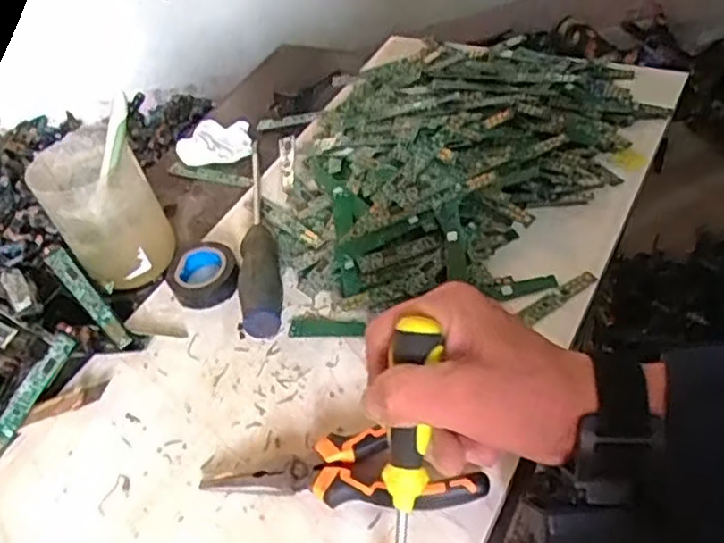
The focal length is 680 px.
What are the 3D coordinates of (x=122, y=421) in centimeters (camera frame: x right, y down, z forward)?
(-15.2, 9.5, 43.3)

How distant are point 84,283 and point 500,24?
0.882 meters

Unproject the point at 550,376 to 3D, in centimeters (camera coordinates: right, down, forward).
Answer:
(8.0, 4.5, 28.9)

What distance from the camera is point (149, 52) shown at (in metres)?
1.248

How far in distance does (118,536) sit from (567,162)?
1.281 feet

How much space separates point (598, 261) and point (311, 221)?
0.211 meters

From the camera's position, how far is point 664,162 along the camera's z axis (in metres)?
1.032

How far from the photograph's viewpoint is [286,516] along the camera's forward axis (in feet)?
1.227

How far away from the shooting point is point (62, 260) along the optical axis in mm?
494

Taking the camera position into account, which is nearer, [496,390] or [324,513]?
[496,390]

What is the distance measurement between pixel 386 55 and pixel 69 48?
0.831 m

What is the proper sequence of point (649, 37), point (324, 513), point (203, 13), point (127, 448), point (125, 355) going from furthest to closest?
point (203, 13), point (649, 37), point (125, 355), point (127, 448), point (324, 513)

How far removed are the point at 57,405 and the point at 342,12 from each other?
3.043ft

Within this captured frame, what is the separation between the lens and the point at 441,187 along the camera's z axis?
1.599 ft

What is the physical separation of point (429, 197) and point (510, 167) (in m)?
0.069

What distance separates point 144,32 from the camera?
1225 mm

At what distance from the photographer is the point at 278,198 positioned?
0.556 m

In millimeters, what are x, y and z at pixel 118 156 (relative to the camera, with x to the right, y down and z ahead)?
(-165, -78, 461)

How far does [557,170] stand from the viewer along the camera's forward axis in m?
0.505

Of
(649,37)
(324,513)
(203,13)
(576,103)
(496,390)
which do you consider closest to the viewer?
(496,390)

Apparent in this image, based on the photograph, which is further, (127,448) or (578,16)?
(578,16)

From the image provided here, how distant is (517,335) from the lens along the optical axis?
0.999 feet

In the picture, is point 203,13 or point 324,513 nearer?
point 324,513
